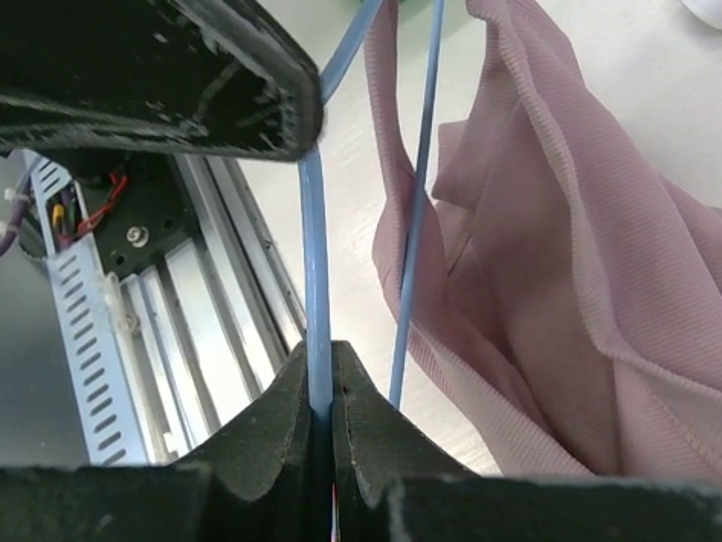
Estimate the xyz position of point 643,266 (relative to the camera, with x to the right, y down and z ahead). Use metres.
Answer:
(0.094, -0.001, 0.202)

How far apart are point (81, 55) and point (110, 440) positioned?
1.033 ft

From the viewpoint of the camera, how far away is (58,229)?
407 millimetres

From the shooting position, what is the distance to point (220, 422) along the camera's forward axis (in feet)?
1.019

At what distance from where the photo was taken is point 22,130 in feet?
0.243

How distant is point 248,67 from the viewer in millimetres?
65

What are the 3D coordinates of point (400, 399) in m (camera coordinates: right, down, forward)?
(0.018, 0.059, 0.276)

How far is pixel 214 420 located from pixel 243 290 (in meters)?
0.072

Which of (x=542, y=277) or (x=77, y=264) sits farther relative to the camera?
(x=77, y=264)

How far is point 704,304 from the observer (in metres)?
0.193

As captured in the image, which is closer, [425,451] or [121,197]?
[425,451]

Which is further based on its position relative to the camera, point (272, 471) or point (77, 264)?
point (77, 264)

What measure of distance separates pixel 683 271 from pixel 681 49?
0.132 meters

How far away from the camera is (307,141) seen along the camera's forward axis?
0.074 metres

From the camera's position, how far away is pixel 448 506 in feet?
0.108

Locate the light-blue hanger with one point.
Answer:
[315,249]

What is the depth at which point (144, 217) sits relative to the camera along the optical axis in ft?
1.214

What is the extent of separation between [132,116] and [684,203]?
8.18 inches
